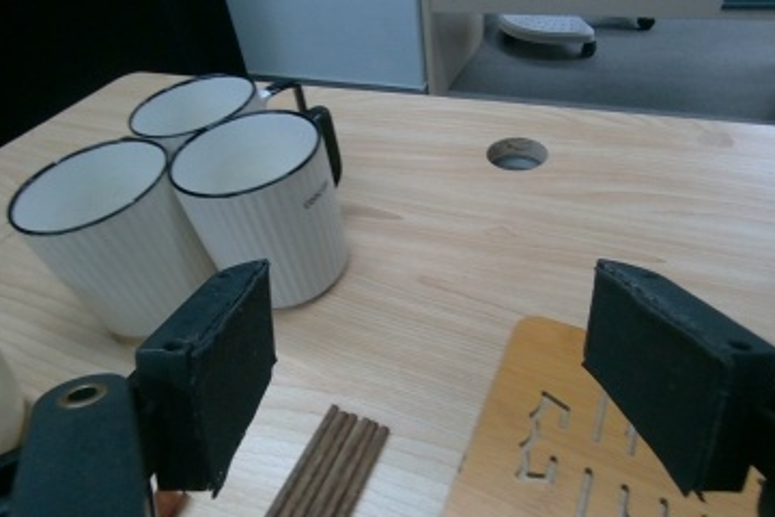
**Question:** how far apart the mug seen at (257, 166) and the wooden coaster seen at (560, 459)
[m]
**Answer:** 0.240 m

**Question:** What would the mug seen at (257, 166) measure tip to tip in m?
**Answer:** 0.122 m

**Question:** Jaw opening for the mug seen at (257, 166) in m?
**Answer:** 0.077 m

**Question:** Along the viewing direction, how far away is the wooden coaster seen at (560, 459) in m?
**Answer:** 0.213 m

